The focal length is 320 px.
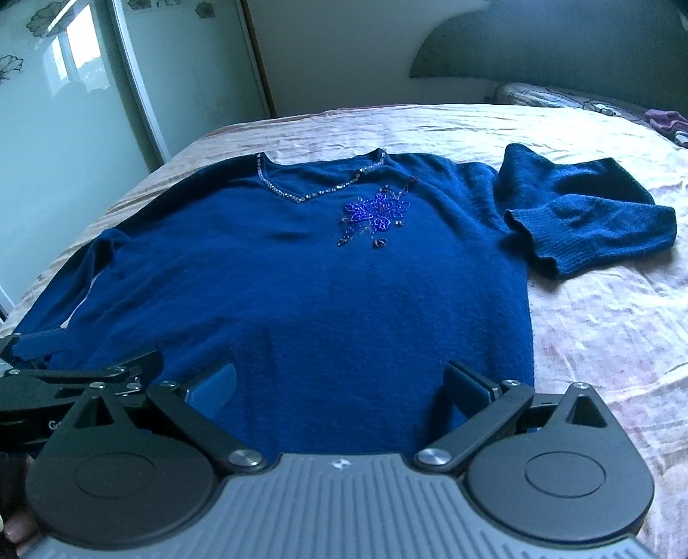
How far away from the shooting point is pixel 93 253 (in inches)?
11.43

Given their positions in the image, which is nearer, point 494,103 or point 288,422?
point 288,422

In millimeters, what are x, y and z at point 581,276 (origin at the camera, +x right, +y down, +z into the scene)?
(174, -8, 186)

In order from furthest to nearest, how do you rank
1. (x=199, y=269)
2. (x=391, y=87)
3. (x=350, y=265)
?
(x=391, y=87) → (x=199, y=269) → (x=350, y=265)

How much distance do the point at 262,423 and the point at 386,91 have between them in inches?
60.21

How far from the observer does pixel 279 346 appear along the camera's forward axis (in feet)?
0.603

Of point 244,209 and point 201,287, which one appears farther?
point 244,209

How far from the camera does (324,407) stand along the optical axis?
0.153 meters

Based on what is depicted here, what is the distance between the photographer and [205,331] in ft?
0.672

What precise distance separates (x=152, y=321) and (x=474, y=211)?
0.288 meters

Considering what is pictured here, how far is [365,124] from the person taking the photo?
0.542 meters

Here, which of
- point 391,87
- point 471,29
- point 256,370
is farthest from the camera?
point 391,87

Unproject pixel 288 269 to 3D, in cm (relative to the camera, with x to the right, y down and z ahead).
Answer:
(-4.1, -1.4, 23.9)

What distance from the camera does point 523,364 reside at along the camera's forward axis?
0.148 m

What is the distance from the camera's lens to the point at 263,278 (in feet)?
0.778

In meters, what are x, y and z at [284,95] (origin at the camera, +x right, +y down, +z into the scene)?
(-0.299, -0.996, 1.425)

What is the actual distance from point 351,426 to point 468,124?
0.527 m

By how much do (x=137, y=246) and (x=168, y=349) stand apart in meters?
0.191

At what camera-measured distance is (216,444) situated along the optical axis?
0.060m

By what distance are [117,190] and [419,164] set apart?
2.929 ft

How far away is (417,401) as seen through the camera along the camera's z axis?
0.147 meters

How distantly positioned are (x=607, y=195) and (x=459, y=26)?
4.134 ft

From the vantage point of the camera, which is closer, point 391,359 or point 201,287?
point 391,359
